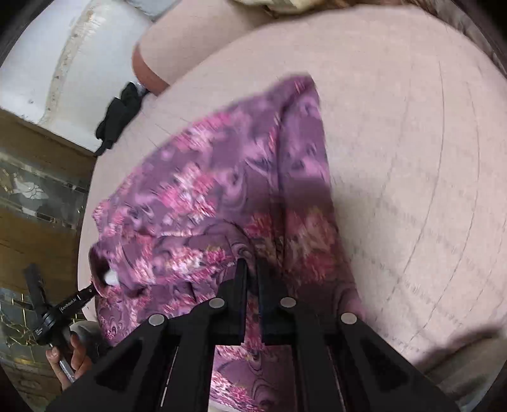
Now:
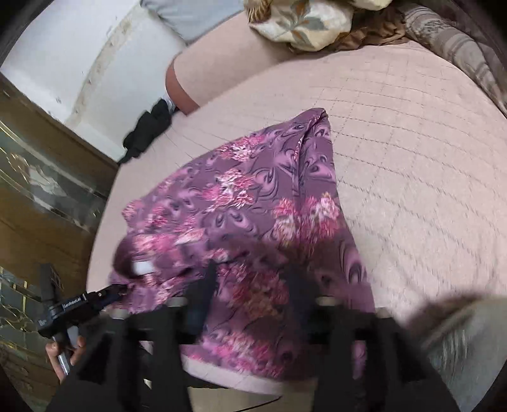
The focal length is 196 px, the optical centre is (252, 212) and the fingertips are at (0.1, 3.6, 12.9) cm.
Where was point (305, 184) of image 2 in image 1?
[285, 189]
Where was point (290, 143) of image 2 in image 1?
[263, 125]
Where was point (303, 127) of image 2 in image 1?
[281, 100]
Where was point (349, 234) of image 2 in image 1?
[348, 272]
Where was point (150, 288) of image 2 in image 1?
[124, 304]
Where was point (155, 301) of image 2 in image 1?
[131, 318]
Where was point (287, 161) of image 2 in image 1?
[259, 153]
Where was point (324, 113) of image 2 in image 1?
[310, 79]
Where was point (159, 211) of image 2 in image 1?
[119, 220]
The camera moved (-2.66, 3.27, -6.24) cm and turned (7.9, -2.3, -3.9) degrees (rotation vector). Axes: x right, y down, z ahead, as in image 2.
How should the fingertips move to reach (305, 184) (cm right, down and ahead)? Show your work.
Match in image 1: (285, 189)
Lens distortion: small
With the camera's turn undone = (285, 189) rotated by (-7.9, 2.3, 3.9) degrees = (294, 219)
Shift in y = 219 - 184 = 35 px
Pixels from centre = 219 - 212 = 7 px
Depth = (focal length * move down - pixels from centre * move ahead) / shift = (196 * 3.27 - 7 * (-6.24)) / 35 = (640.92 - (-43.68)) / 35 = 684.6 / 35 = 19.6 cm
Right of the camera = (x - centre x) * depth / focal length = (305 - 252) * 19.6 / 196 = 5.3 cm
Down from the camera = (y - centre y) * depth / focal length = (184 - 212) * 19.6 / 196 = -2.8 cm
Offset = (right, down, depth) - fingertips = (5.3, -2.8, 19.6) - (0.1, 3.6, 12.9) = (5.2, -6.4, 6.7) cm
Is that point where the fingertips would close? no
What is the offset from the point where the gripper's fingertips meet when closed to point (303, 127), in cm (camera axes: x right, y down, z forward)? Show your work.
Match in image 1: (281, 100)
Lens distortion: too large to triangulate
Depth by eye ~ 22.4 cm
Right of the camera ~ 6.4 cm
Down from the camera ~ -10.7 cm
Offset = (right, down, depth) - fingertips = (6.4, -10.7, 22.4) - (0.1, 3.6, 12.9) = (6.3, -14.3, 9.5) cm
Is that point where the fingertips would close? no
